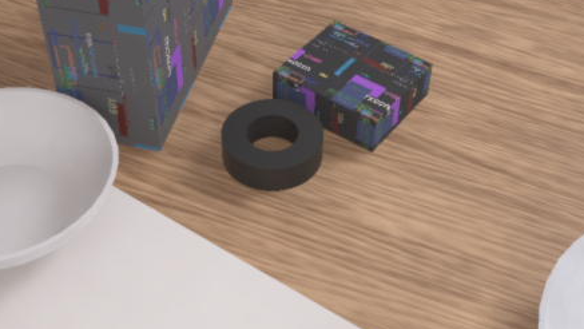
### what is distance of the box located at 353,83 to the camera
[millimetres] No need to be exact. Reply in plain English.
Estimated at 563 millimetres.

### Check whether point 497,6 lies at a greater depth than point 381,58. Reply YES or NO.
YES

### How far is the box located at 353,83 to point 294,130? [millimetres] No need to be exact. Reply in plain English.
That's roughly 49 millimetres.

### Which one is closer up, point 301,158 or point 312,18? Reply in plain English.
It's point 301,158.

